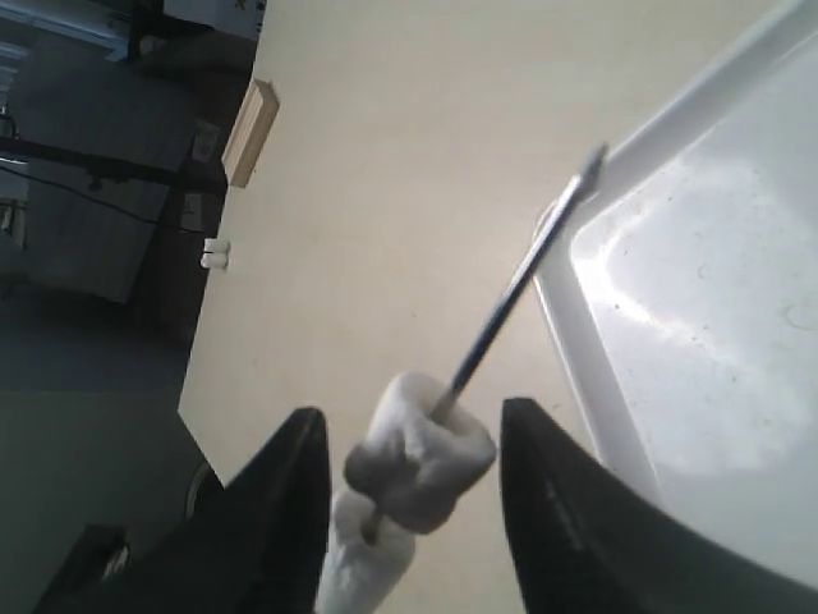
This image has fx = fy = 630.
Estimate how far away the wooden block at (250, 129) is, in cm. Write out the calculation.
Real size ~ 11.8 cm
Edges: (230, 183), (268, 84)
Size in pixels = sqrt((268 - 230)**2 + (183 - 84)**2) = 106 px
Distance from the camera = focal length * real size / size in pixels = 630 * 11.8 / 106 = 70.1 cm
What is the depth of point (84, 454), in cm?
138.1
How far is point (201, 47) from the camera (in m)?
1.563
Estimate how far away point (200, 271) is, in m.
1.666
